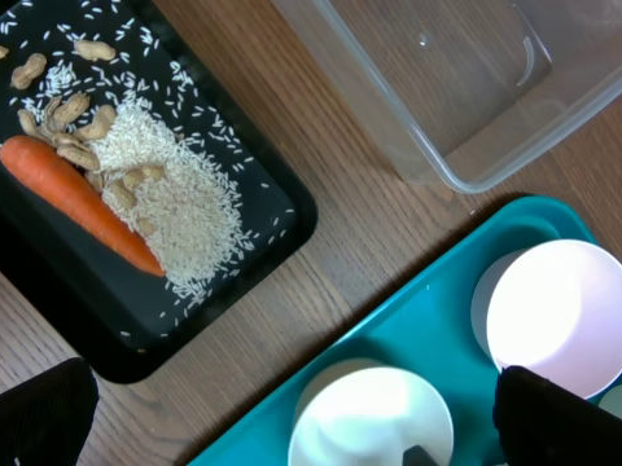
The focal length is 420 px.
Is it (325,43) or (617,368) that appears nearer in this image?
(325,43)

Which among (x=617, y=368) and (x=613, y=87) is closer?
(x=613, y=87)

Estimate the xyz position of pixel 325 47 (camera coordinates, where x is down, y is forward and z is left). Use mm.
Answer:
(-128, 290, -10)

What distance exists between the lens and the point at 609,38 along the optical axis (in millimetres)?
292

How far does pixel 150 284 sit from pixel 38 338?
0.306ft

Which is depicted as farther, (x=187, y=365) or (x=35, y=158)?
(x=187, y=365)

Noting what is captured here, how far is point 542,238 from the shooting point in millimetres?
351

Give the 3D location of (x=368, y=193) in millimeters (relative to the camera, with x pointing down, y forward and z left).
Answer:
(-31, 332, -45)

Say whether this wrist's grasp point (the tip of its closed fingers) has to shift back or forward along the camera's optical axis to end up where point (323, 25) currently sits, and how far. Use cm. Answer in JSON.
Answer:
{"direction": "forward", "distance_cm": 14.5}

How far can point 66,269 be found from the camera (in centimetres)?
30.1

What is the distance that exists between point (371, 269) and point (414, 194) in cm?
6.9

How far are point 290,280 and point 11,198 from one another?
0.696 feet

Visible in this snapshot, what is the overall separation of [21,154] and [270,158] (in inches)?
6.54

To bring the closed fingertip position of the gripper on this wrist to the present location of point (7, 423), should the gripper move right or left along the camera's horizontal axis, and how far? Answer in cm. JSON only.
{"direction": "left", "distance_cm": 4.5}

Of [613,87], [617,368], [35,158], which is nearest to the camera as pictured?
[613,87]

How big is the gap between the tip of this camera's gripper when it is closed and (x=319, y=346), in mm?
245

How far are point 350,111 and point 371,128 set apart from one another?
2.1cm

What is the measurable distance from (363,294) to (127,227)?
0.604 feet

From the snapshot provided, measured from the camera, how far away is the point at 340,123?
0.326 meters

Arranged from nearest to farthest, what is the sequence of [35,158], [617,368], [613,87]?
1. [613,87]
2. [35,158]
3. [617,368]

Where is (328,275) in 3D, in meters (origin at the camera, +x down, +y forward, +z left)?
(0.033, 0.331, -0.013)

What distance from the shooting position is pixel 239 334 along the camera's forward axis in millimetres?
324

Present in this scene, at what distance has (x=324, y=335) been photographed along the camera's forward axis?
1.094 ft

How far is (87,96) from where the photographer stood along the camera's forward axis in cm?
29.5

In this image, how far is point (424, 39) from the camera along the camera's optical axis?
33.1 centimetres

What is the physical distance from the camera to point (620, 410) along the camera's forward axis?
34.5 cm

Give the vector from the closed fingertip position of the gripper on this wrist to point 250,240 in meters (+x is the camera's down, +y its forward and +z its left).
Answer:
(-0.028, 0.223, 0.042)
